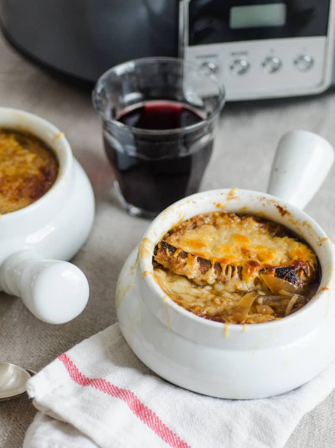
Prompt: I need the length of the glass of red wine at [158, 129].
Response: About 4 in, I think.

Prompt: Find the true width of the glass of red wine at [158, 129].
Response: Around 3 in, I'd say.

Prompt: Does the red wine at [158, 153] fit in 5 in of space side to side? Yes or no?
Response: Yes.

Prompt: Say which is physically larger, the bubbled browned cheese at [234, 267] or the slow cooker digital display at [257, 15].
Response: The bubbled browned cheese.

